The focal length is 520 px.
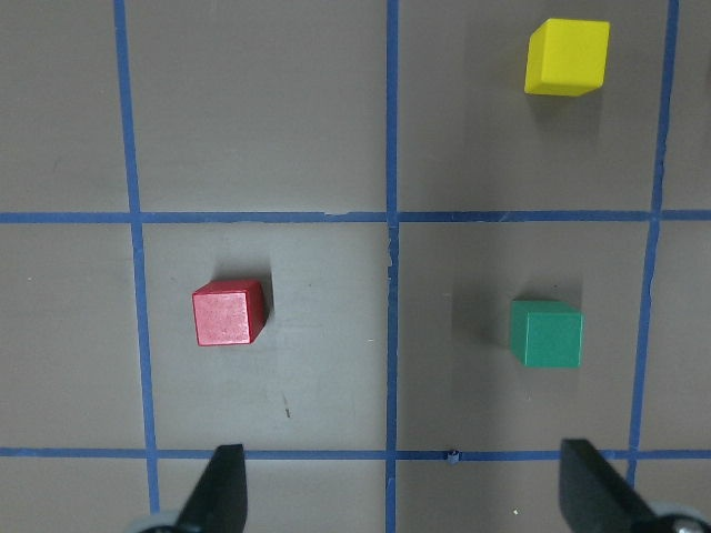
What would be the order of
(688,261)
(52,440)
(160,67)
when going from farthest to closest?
(52,440) → (688,261) → (160,67)

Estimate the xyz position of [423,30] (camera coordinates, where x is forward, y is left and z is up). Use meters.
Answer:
(0.441, -0.050, 0.200)

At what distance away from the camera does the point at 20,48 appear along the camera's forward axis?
0.447 m

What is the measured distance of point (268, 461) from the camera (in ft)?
1.726

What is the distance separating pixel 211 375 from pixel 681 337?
0.456 metres

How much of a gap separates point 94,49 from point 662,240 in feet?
1.750

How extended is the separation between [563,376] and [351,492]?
0.797ft

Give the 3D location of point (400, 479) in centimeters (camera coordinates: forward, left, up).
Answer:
(52.8, -3.6, -21.7)

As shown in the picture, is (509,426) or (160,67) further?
(509,426)

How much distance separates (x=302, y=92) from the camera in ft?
1.486

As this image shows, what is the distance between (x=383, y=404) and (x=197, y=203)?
26.2 centimetres

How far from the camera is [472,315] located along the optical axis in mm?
493

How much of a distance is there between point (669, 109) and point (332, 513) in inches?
19.76

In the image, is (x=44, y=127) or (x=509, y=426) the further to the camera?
(x=509, y=426)

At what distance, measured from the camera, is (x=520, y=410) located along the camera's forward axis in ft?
1.679

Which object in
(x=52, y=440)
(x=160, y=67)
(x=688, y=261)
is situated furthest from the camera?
(x=52, y=440)

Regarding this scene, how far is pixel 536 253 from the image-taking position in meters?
0.480

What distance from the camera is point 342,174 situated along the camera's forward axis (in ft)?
1.535

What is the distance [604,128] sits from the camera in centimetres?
45.7

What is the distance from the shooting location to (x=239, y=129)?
460 millimetres

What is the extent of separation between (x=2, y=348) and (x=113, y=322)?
0.379 feet

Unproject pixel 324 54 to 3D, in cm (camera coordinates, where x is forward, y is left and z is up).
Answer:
(44.6, 3.4, 18.1)

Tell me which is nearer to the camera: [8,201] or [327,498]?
[8,201]
